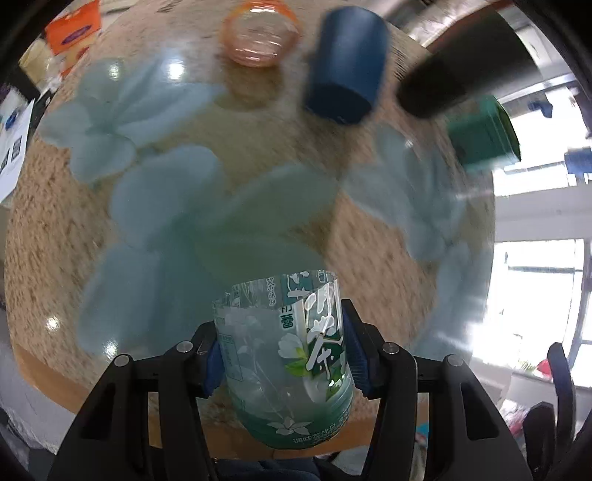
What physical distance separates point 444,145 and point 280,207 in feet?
0.83

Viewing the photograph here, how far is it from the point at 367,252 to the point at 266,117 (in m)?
0.14

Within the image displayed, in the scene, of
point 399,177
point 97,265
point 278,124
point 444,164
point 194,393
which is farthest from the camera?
point 444,164

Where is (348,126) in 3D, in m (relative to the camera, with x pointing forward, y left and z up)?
(0.188, -0.054, 0.112)

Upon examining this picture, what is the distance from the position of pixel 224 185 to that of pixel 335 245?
0.10 m

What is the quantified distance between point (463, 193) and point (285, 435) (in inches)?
13.26

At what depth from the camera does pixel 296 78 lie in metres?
0.17

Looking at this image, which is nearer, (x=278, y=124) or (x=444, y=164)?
(x=278, y=124)

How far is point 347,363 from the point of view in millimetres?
85

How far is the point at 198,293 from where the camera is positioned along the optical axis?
0.15 metres

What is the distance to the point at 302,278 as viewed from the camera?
0.296 feet

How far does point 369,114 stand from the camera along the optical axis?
15.4cm

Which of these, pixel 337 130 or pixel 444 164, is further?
pixel 444 164

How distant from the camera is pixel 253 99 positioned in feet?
0.53

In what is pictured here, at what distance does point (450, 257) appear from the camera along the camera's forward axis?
0.760ft

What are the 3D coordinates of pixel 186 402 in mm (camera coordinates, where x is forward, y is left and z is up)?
(50, 31, -46)

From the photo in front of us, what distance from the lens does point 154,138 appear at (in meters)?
0.14

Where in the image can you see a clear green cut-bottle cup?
[284,363]
